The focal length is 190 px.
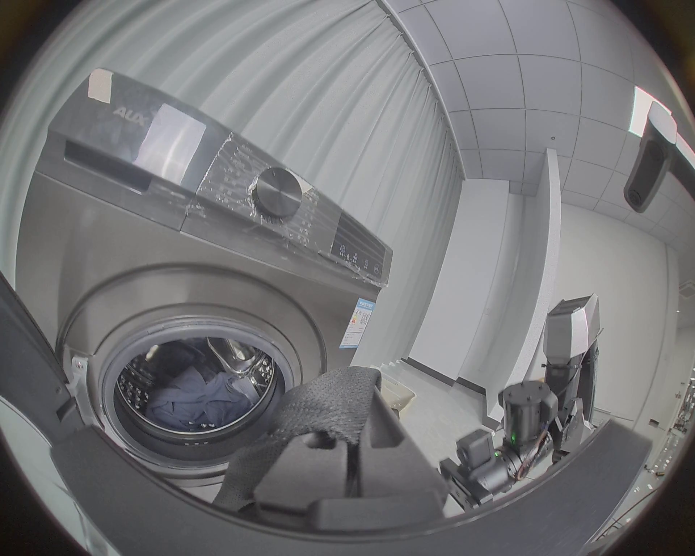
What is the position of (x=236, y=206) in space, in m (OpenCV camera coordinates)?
(-0.116, -0.075, 0.175)

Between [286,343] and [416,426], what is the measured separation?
127.4 centimetres

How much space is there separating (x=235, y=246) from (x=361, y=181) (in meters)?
0.989

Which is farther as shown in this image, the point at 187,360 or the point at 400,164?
the point at 400,164

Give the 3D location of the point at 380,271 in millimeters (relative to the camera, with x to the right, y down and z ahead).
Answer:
(71, -13, 389)

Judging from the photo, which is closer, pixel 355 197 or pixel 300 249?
pixel 300 249

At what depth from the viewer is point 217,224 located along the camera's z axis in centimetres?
17.1

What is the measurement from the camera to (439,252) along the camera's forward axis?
7.126 feet

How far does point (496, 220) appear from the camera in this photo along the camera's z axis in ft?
6.739

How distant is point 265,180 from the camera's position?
0.601 feet

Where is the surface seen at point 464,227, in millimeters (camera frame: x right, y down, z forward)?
(1630, -691, 2286)

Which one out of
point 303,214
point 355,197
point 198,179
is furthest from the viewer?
point 355,197

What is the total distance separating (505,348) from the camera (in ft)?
5.676

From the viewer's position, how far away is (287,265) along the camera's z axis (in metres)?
0.244

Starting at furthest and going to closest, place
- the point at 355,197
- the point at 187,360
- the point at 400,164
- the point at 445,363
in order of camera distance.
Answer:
1. the point at 445,363
2. the point at 400,164
3. the point at 355,197
4. the point at 187,360

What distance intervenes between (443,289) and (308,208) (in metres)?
2.453

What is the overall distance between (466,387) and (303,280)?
9.059 ft

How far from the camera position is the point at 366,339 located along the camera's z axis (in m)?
1.482

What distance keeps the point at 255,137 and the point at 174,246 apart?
703 mm

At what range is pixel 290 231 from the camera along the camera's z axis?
227 millimetres

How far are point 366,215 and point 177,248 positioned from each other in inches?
41.60

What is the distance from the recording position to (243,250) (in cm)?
19.8

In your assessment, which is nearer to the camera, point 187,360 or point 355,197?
point 187,360
